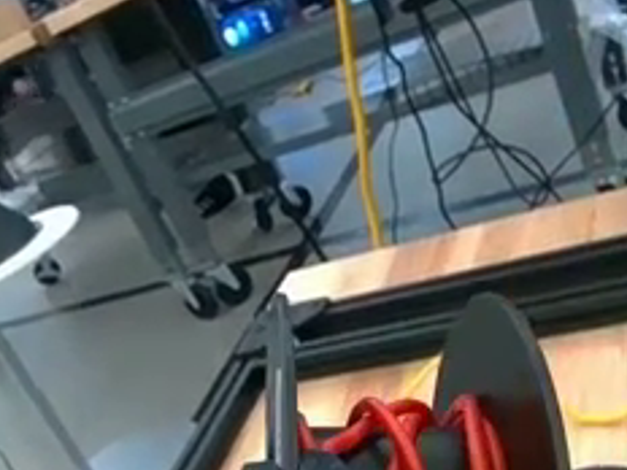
Does the gap between the lens and the spot at column 414, row 347 exceed 0.8 metres?
Answer: Nope.
whats closer to the camera the spot at column 190, row 414 or the spot at column 244, row 193
Answer: The spot at column 190, row 414.
Does the spot at column 109, row 411 lie farther from the camera than the spot at column 285, row 112?
Answer: Nope.
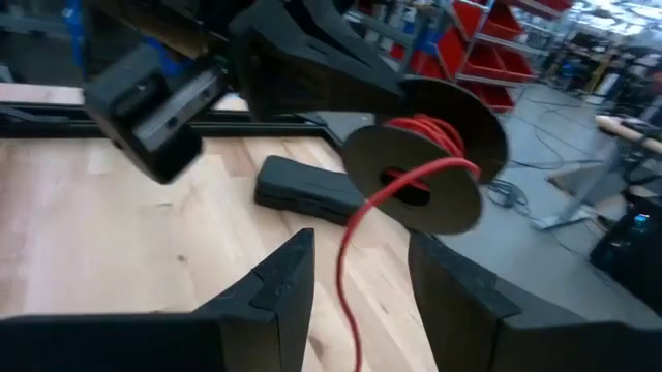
Does the gap between the lens and the spot at column 323, row 32 exceed 0.07 metres?
Answer: Yep.
whats closer to the camera the spot at column 59, row 274 or the spot at column 378, row 258
Answer: The spot at column 59, row 274.
Does the spot at column 420, row 63 lie farther from the camera than the spot at column 289, row 328?
Answer: Yep.
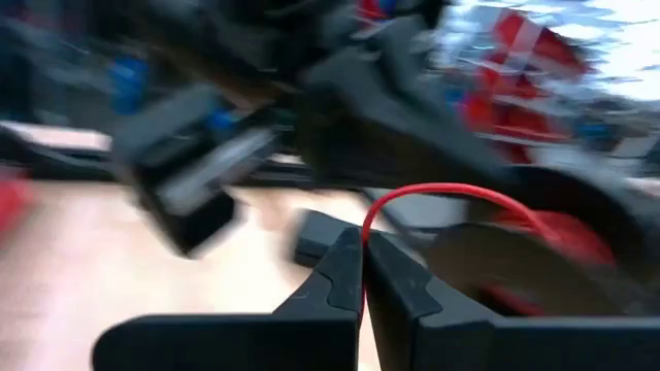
Does the gap between the lens and the spot at column 169, row 139 exceed 0.21 metres?
Answer: Nope.
whats closer to the camera the spot at column 621, row 107 or the spot at column 18, row 138
Answer: The spot at column 18, row 138.
Does the spot at column 146, row 301 lie farther from the camera than the spot at column 207, row 90?
Answer: Yep.
